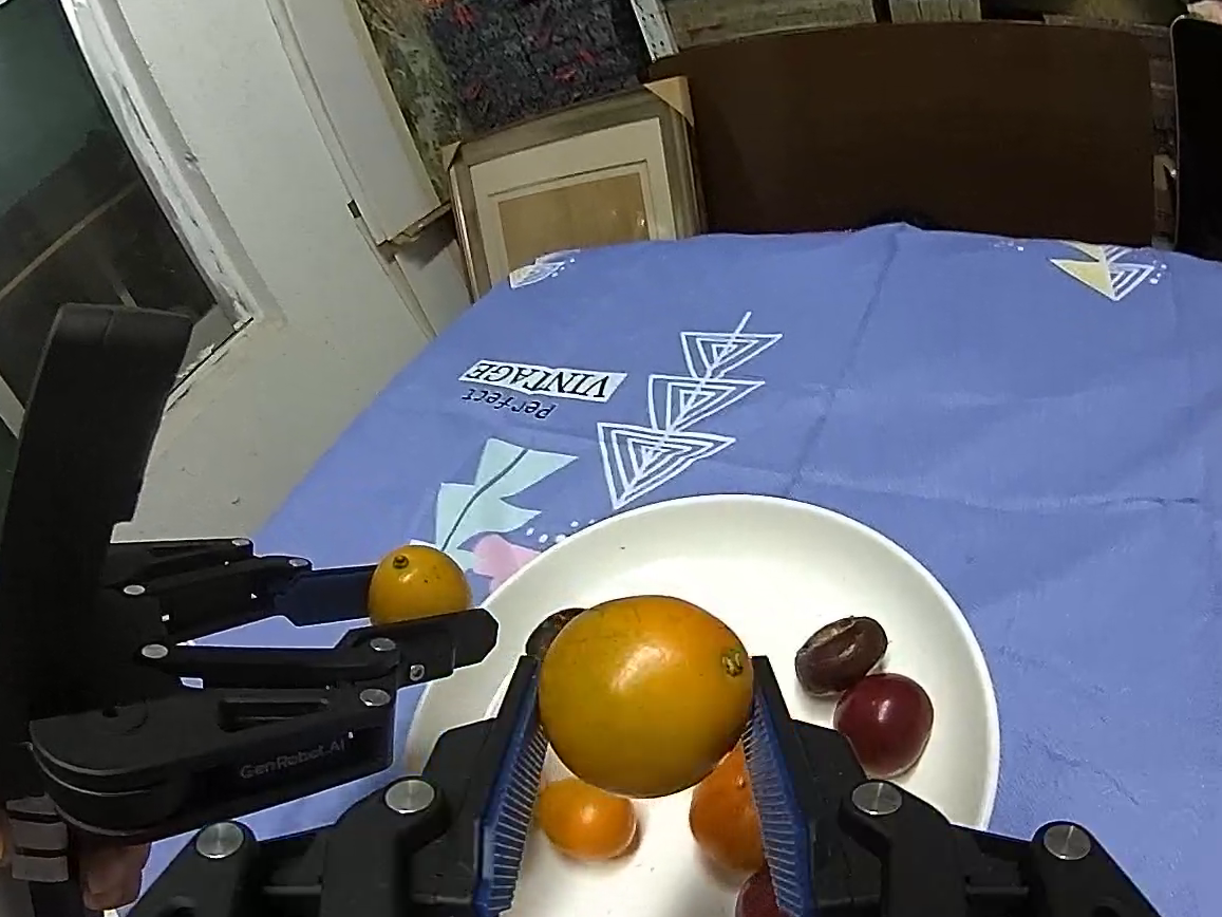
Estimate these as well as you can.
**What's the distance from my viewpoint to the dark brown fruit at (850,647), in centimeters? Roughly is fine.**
25cm

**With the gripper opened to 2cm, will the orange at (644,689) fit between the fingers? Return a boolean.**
false

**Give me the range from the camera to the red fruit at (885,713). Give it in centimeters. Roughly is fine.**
22cm

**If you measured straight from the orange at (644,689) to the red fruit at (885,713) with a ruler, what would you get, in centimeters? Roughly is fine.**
15cm

